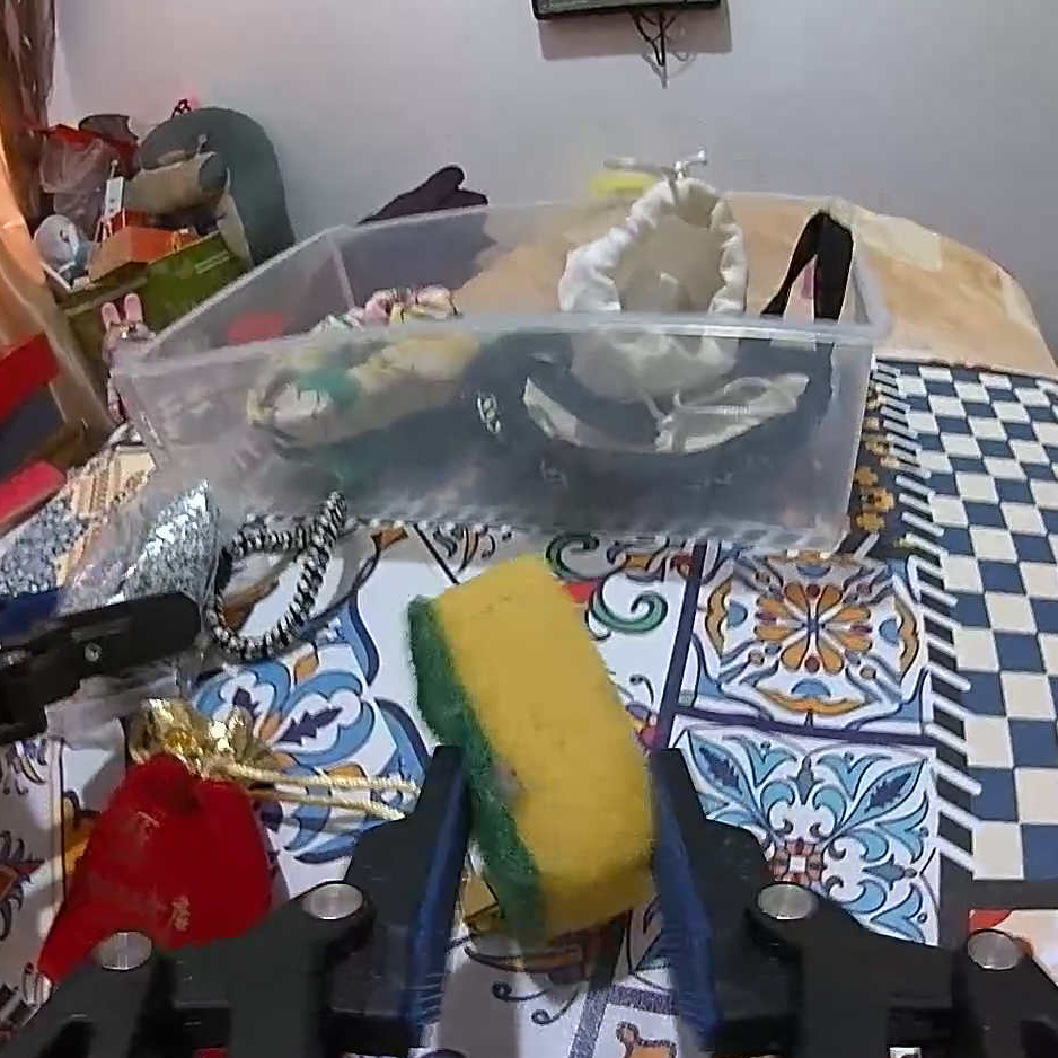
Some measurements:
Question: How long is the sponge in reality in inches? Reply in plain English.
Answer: Probably 2.6 inches.

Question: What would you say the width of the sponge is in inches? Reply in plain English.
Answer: My estimate is 1.1 inches.

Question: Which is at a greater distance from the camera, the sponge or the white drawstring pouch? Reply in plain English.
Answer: The white drawstring pouch sits farther back.

